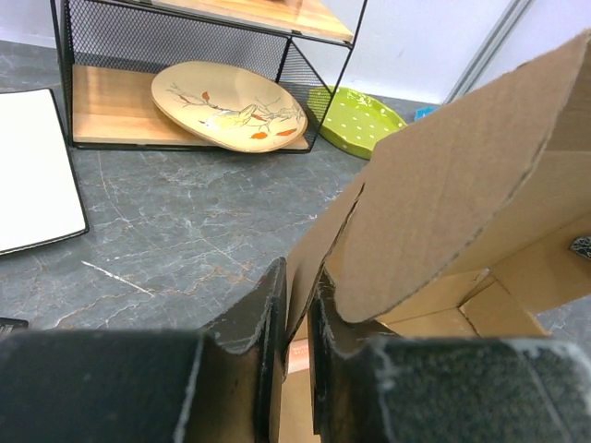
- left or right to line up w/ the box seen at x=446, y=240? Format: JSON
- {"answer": "right"}
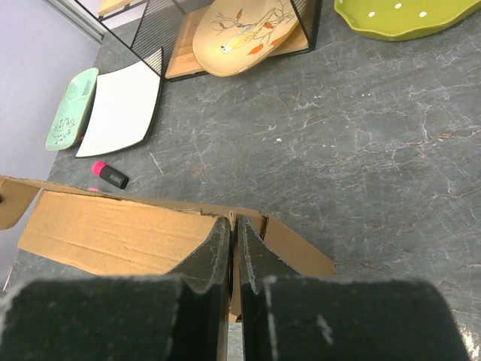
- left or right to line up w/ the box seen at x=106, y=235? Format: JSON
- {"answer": "left"}
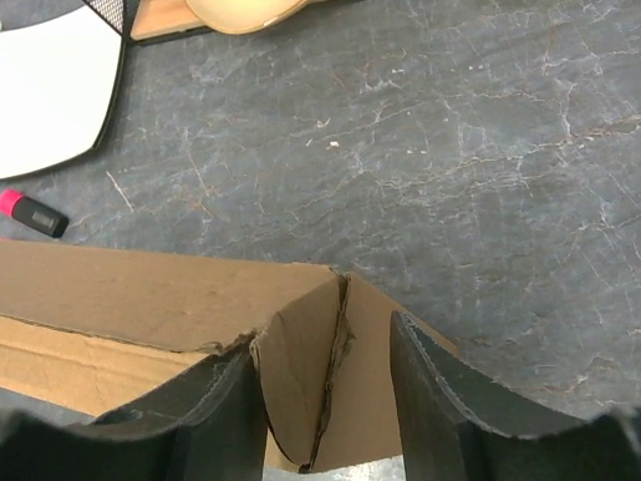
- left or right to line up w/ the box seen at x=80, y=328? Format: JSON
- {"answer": "left"}
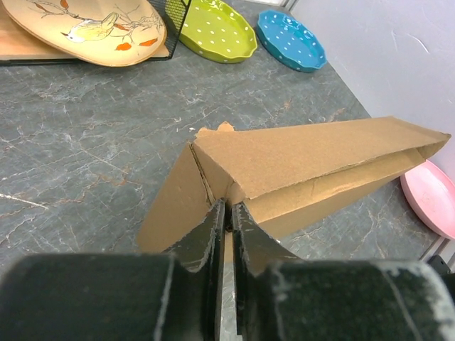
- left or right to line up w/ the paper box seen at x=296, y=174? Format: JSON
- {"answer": "right"}
